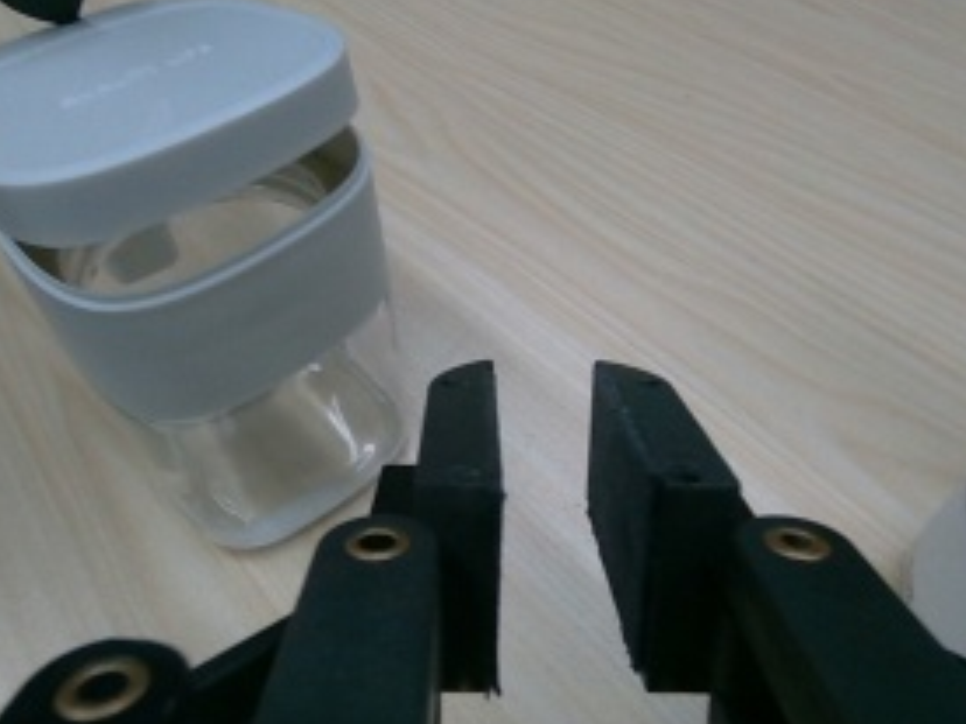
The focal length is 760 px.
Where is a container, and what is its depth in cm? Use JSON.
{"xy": [141, 134], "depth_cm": 12.7}
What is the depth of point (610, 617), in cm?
20.3
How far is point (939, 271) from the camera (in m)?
0.286
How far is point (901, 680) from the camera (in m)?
0.056
